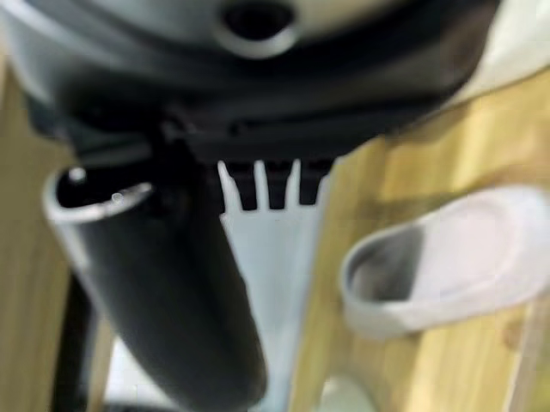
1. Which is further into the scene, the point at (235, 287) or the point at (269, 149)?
the point at (235, 287)
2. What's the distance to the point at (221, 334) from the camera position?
9.6 cm
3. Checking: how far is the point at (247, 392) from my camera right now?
11.4 cm
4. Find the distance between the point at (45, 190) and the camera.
21.8 cm
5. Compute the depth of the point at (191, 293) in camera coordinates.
8.8 cm
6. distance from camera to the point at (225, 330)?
9.7 cm
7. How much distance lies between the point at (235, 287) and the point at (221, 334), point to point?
1.7 cm
